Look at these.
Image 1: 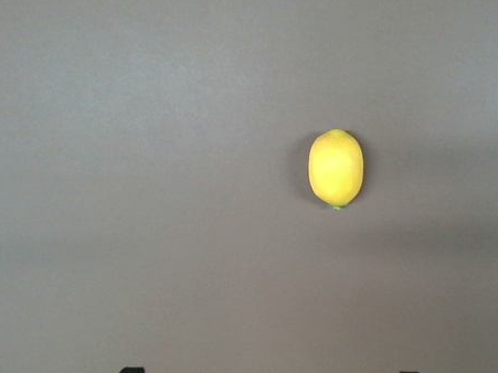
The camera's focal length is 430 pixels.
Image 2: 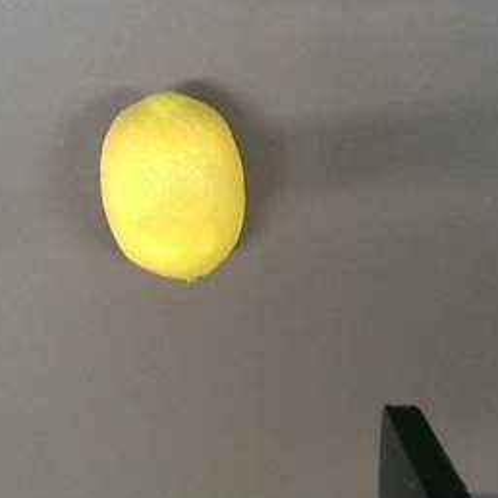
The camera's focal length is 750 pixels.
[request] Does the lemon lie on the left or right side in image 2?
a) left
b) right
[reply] a) left
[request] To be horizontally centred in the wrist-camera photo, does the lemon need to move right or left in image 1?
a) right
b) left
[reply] b) left
